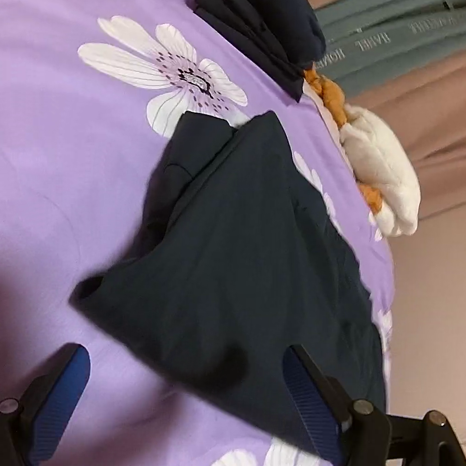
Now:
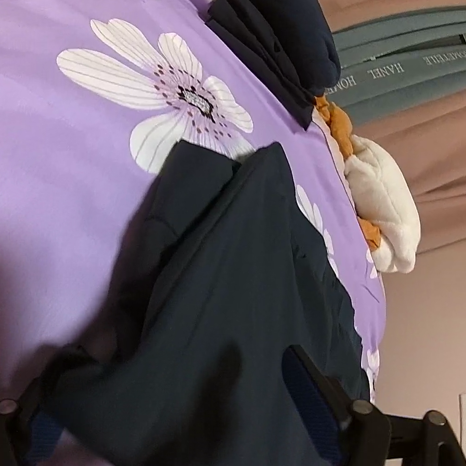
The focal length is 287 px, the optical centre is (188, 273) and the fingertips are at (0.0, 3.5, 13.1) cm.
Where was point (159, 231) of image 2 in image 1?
[178, 176]
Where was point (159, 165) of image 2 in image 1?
[171, 130]
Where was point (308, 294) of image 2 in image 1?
[311, 239]
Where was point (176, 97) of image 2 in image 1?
[178, 78]
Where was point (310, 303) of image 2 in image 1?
[314, 247]
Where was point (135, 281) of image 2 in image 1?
[159, 210]
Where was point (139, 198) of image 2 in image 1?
[159, 155]
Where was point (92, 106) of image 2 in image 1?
[113, 88]
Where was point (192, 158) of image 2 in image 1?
[198, 123]
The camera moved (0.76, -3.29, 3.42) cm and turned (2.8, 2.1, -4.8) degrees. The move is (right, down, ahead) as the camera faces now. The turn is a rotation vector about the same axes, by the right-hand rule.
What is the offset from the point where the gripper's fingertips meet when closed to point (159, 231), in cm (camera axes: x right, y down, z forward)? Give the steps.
Same point in image 1: (178, 176)
Lens distortion: too large to triangulate
Depth ≈ 14.7 cm
Right of the camera = (x - centre x) × depth / focal length = (159 - 188) × 14.7 / 287 = -1.5 cm
Down from the camera = (y - centre y) × depth / focal length = (231 - 273) × 14.7 / 287 = -2.2 cm
Offset = (right, down, depth) - fingertips = (-1.5, -2.2, 14.7) - (0.0, 3.5, 13.1) = (-1.5, -5.7, 1.6) cm
Would closing now pinch that exact spot? no
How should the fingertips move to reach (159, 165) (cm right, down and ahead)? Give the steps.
Same point in image 1: (171, 130)
Lens distortion: too large to triangulate
Depth ≈ 18.9 cm
Right of the camera ≈ -2.0 cm
Down from the camera ≈ -7.6 cm
Offset = (right, down, depth) - fingertips = (-2.0, -7.6, 18.9) - (0.0, 3.5, 13.1) = (-2.0, -11.1, 5.8) cm
Would closing now pinch that exact spot? no
